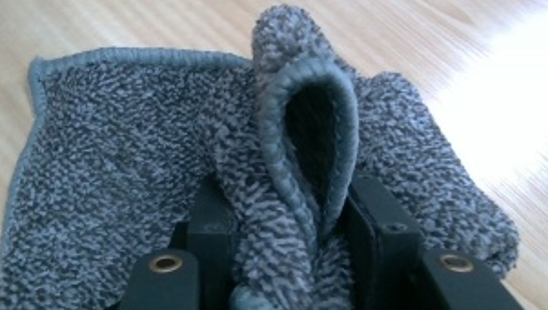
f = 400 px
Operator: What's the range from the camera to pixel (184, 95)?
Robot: 127 mm
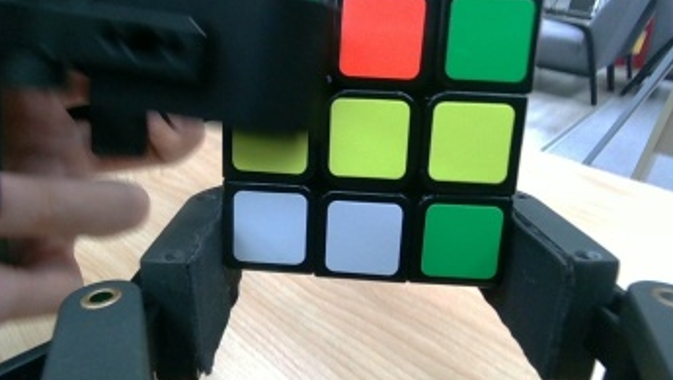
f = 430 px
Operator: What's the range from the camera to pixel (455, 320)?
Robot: 262 mm
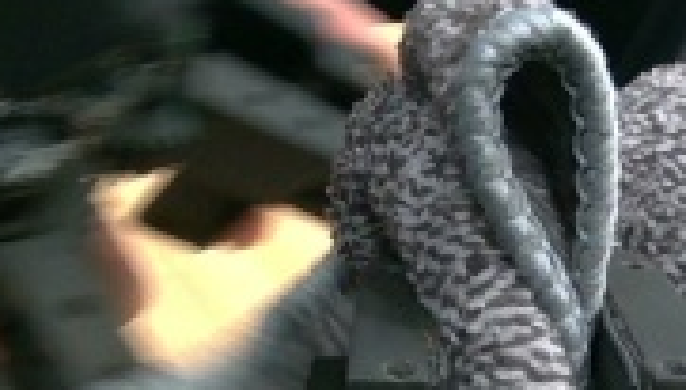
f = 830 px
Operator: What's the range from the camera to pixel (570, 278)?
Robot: 85 mm
